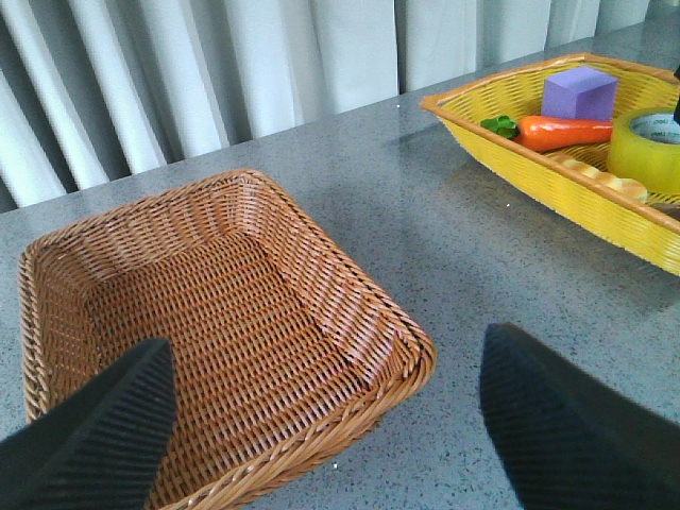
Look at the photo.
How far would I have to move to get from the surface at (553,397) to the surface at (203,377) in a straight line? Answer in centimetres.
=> 35.1 cm.
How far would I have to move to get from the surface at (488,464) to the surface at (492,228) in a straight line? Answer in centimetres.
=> 25.1 cm.
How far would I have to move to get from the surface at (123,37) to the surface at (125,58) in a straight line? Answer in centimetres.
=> 2.4 cm.
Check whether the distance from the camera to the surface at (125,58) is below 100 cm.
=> Yes.
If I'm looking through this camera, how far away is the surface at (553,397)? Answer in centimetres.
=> 8.5 cm.
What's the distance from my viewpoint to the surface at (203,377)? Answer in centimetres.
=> 39.7 cm.
